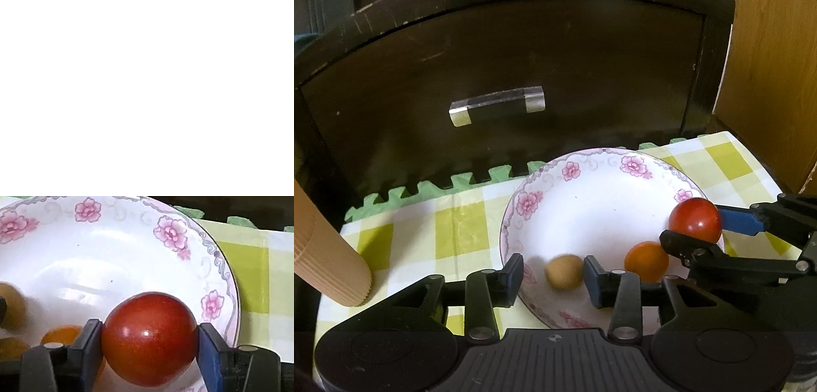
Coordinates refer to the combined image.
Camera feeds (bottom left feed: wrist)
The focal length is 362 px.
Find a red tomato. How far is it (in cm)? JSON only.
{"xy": [149, 338], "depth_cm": 12.3}
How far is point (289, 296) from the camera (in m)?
0.228
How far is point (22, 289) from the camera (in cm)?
22.3
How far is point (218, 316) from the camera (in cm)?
18.9
